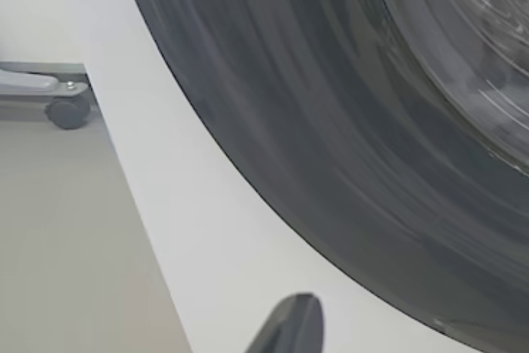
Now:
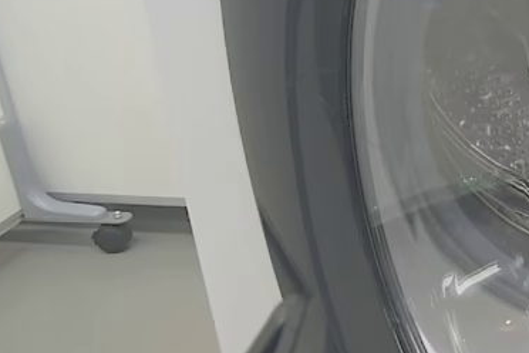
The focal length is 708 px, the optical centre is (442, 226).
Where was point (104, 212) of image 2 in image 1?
[56, 83]
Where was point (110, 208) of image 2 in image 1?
[62, 79]
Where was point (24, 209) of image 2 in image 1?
out of view
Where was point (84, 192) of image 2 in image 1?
[32, 61]
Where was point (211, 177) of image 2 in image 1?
[111, 0]
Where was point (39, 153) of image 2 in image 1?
out of view
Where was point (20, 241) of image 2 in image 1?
out of view
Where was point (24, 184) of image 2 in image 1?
out of view
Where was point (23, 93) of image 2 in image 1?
out of view
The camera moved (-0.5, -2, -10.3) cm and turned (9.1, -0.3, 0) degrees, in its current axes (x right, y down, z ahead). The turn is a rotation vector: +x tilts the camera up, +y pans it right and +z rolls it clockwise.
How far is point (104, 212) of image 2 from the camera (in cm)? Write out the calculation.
Same point in image 1: (56, 83)
Lens distortion: small
With the camera's turn undone = (56, 83) rotated by (-9.1, 0.3, 0) degrees = (68, 198)
Parallax in x = 68 - 104 = -36 px
Pixels from centre = 68 - 442 = -374 px
Depth = (focal length * move right - pixels from centre * move ahead) / parallax = (708 * (-0.5) - (-374) * (-10.3)) / (-36) = (-354 - 3852.2) / (-36) = -4206.2 / (-36) = 116.8 cm
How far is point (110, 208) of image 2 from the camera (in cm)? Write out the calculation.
Same point in image 1: (62, 79)
Lens distortion: small
With the camera's turn undone = (62, 79) rotated by (-9.1, 0.3, 0) degrees = (74, 194)
Parallax in x = 74 - 110 = -36 px
Pixels from centre = 74 - 442 = -368 px
Depth = (focal length * move right - pixels from centre * move ahead) / parallax = (708 * (-0.5) - (-368) * (-10.3)) / (-36) = (-354 - 3790.4) / (-36) = -4144.4 / (-36) = 115.1 cm
